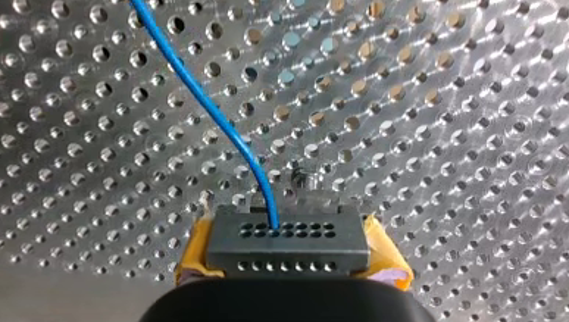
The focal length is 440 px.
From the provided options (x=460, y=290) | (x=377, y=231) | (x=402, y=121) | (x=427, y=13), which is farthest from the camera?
(x=460, y=290)

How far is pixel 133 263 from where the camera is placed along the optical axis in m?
0.30

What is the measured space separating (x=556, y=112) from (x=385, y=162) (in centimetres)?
9.4

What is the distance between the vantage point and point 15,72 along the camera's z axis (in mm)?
247

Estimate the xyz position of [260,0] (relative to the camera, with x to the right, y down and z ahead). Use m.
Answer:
(-0.012, -0.081, 0.225)

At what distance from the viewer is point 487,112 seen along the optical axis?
0.24 meters

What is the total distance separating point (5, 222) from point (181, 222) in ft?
0.39

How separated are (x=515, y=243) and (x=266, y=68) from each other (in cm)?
19.1

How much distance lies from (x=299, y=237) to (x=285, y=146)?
140 mm

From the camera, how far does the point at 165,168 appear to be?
0.27 metres

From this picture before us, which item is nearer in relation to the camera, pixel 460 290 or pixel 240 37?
pixel 240 37

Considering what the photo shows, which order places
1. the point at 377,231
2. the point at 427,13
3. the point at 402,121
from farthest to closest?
the point at 402,121, the point at 427,13, the point at 377,231

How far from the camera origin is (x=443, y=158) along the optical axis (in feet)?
0.85

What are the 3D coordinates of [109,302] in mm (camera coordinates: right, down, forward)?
(-127, 103, 320)

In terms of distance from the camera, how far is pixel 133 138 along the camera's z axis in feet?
0.86

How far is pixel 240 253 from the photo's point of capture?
0.392ft

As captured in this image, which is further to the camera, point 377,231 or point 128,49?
point 128,49

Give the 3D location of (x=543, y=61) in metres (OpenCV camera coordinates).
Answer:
(0.134, -0.052, 0.232)

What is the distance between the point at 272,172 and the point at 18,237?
0.18 metres

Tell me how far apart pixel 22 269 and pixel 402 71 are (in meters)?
0.29

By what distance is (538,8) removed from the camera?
221 millimetres

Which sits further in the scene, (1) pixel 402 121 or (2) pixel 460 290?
(2) pixel 460 290

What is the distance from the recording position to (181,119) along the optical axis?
0.26 meters
